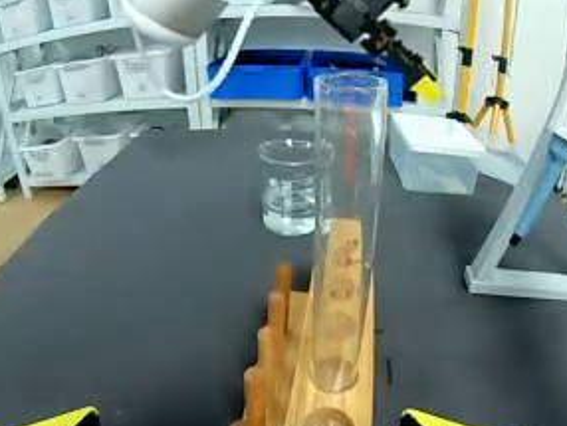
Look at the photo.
**Question:** How far does the camera sit from the spot at pixel [236, 381]? [cm] Number only.
**Answer:** 26.7

**Question:** Estimate the camera's range to the spot at pixel [113, 381]. [cm] Number only.
**Answer:** 26.1

**Question:** Find which of the spot at pixel [76, 173] and the spot at pixel [500, 351] lies farther from the camera.
**Answer:** spot at pixel [76, 173]

**Question:** Say the depth of the spot at pixel [258, 195]. [cm] Number only.
**Answer:** 51.0

**Question:** how far the spot at pixel [113, 381] from the spot at pixel [236, 381]
[cm] Number only.
**Answer:** 8.9

**Question:** Checking: how far is the spot at pixel [258, 195] from the spot at pixel [16, 159]? [cm] Number only.
**Answer:** 222.9

**Question:** What's the range from the camera to the spot at pixel [106, 54]? [cm] Number only.
**Answer:** 198.7

**Question:** Quick check: how far is the spot at pixel [500, 351] from the spot at pixel [106, 54]? [cm] Number only.
**Answer:** 224.7

